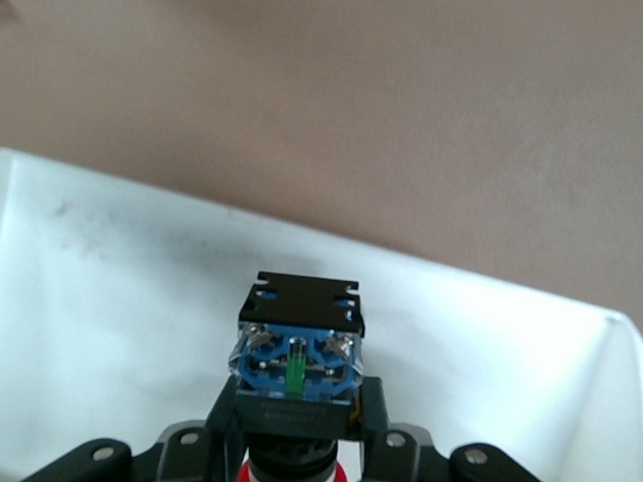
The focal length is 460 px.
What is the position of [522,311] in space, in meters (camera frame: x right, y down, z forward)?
(0.077, 0.027, 0.174)

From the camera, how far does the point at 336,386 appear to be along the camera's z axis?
12.5 centimetres

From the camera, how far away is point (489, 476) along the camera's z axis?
0.100 metres

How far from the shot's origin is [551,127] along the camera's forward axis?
0.967 ft

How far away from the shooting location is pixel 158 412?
214mm

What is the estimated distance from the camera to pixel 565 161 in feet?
0.969

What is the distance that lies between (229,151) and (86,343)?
0.166m

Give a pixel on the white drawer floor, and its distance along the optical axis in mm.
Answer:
(98, 306), 208 mm

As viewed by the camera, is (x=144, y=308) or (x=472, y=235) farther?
(x=472, y=235)

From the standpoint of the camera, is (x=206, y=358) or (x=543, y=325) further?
(x=206, y=358)

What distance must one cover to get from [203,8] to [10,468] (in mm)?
294

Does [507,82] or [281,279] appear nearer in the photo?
[281,279]

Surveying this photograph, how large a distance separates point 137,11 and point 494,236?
29.7 centimetres

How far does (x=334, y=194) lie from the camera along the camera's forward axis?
12.64 inches

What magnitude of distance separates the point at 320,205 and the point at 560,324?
18.6cm

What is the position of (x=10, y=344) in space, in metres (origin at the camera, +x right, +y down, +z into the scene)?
(-0.137, 0.046, 0.207)

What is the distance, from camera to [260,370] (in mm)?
128

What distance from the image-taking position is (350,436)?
0.425 ft
